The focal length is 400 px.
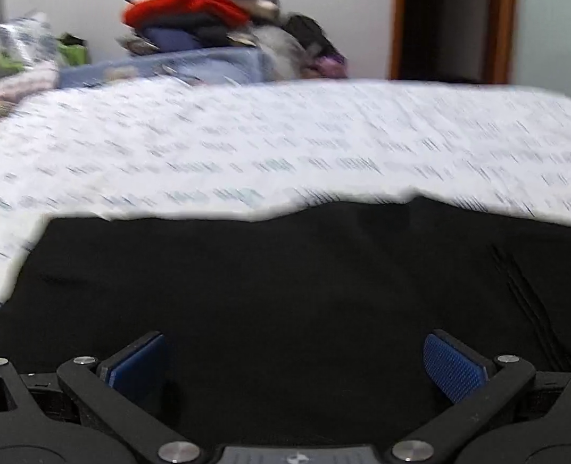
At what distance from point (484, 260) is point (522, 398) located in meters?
0.176

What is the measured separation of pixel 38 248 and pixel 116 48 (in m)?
2.951

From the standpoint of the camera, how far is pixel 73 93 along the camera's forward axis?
2.613ft

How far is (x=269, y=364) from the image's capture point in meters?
0.172

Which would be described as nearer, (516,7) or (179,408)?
(179,408)

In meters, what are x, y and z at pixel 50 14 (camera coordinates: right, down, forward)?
(-1.857, -1.718, 2.401)

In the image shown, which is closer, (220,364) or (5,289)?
(220,364)

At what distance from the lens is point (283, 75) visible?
2.179 meters

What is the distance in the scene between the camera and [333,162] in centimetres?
38.9

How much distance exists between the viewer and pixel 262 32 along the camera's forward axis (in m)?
2.209

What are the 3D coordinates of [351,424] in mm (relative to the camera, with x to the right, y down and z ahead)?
(26, 76, 143)

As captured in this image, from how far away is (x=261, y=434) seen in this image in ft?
0.454

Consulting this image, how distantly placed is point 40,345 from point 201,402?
9.9cm

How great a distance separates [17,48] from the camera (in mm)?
1910

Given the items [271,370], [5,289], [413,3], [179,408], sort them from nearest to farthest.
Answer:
1. [179,408]
2. [271,370]
3. [5,289]
4. [413,3]

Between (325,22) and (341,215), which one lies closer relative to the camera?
(341,215)

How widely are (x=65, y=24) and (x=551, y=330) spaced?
3.390 metres

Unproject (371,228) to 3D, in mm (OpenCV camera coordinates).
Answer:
(57, -2, 260)

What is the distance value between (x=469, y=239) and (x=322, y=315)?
5.07 inches

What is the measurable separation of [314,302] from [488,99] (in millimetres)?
676

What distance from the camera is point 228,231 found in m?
0.253

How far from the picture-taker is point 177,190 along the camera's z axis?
333mm

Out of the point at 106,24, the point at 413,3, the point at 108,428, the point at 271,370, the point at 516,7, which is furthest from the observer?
the point at 413,3
